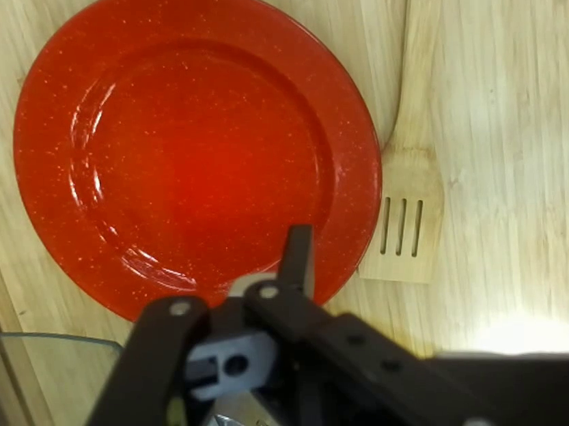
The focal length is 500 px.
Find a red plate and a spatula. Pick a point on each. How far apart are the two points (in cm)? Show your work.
Red plate: at (196, 145), depth ≈ 36.6 cm
Spatula: at (412, 133), depth ≈ 35.1 cm
Gap across the image ≈ 15.6 cm
Depth gap = 36.6 − 35.1 = 1.5 cm
Total distance = √(gap across the image² + depth gap²) = √(15.6² + 1.5²) = 15.7 cm
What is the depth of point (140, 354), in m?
0.092
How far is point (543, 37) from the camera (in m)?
0.330
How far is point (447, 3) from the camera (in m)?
0.327
